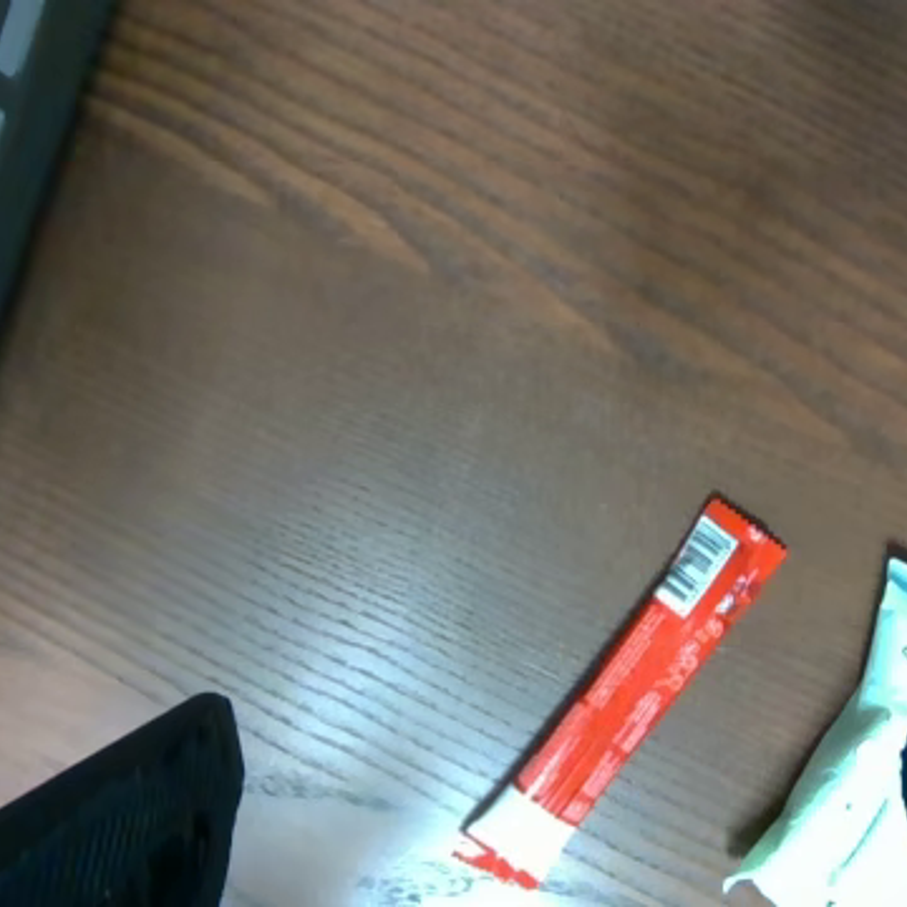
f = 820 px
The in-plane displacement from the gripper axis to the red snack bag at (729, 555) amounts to 5.7 cm to the right and 8.4 cm down.
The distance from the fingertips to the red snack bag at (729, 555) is 19.8 cm.
